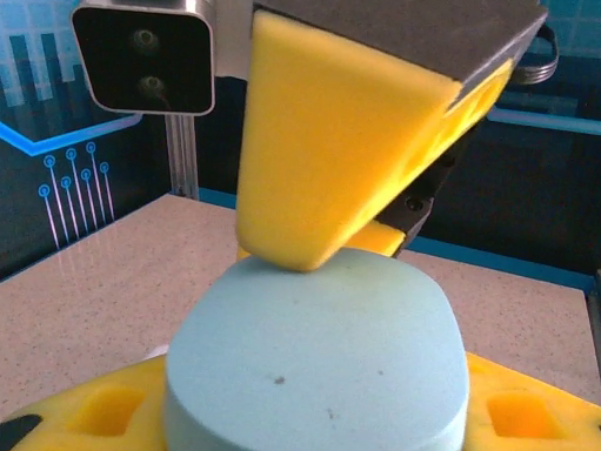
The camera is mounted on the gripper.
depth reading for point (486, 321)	54.9 centimetres
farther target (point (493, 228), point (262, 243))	point (493, 228)
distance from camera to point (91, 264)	64.4 centimetres
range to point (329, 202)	7.2 centimetres
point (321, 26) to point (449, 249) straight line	69.7 centimetres
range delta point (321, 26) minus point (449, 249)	-65.4 centimetres
